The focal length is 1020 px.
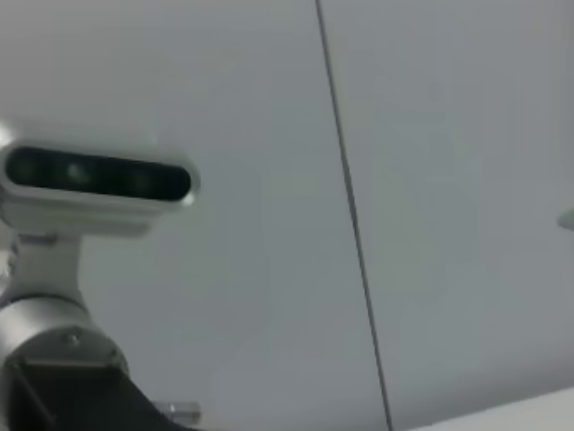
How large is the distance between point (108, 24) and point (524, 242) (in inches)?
14.73

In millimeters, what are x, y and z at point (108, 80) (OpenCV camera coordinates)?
(-132, -100, 760)

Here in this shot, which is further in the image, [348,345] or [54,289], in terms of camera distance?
[348,345]

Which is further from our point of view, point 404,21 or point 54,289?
point 404,21

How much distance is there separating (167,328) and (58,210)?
0.349 meters

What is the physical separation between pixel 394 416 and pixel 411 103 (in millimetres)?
254

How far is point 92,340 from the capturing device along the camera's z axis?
1.546 feet

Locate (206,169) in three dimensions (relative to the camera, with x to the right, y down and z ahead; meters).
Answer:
(-0.061, -0.035, 0.782)

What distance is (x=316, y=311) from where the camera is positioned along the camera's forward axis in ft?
2.665

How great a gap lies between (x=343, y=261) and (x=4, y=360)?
39.8 cm

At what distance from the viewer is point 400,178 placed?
0.815m

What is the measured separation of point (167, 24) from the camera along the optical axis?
76.4 cm

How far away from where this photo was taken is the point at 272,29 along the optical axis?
780 mm

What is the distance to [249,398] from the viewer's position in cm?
80.7

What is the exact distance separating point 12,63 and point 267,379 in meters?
0.309

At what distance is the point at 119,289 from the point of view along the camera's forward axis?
77.8 cm

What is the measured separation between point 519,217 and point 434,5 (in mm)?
184

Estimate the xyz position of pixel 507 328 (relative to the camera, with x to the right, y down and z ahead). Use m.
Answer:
(0.183, 0.094, 0.848)

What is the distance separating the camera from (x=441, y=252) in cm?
82.9

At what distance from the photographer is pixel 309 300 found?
810 millimetres
